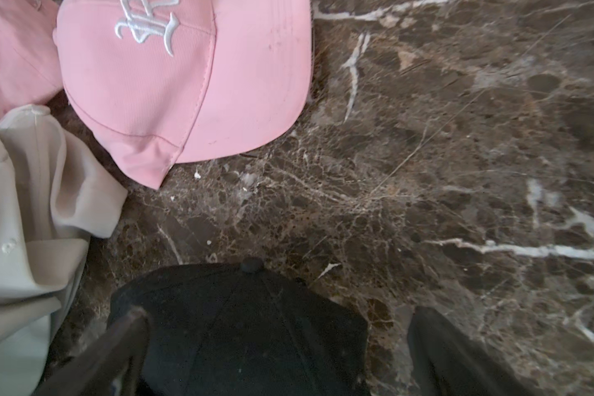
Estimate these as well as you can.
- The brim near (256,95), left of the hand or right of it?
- Left, that's it.
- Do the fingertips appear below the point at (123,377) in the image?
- No.
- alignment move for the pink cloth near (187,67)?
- Adjust 7.3 cm left and 5.5 cm up.
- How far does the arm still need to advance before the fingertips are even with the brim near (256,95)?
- Still 15.2 cm.
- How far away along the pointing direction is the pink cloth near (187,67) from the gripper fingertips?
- Estimated 15.6 cm.
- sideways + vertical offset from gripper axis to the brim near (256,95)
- You'd move 2.1 cm left and 3.7 cm up.
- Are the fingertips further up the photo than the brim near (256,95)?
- No.
